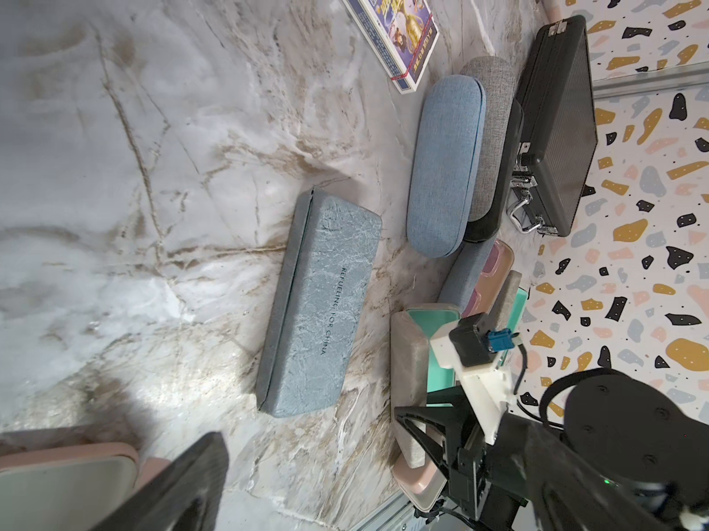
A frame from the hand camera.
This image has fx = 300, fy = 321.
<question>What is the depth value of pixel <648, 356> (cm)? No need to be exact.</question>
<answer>I'd estimate 58 centimeters.</answer>
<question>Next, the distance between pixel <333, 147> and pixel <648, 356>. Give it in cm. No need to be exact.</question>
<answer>Roughly 76 centimeters in a straight line.</answer>
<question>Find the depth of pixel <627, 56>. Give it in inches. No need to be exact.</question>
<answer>22 inches.</answer>
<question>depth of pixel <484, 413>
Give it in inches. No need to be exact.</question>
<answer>About 9 inches from the camera.</answer>
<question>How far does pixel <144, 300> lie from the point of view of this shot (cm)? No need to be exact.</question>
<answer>Looks like 18 centimeters.</answer>
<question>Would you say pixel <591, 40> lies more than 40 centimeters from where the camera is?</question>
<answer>yes</answer>
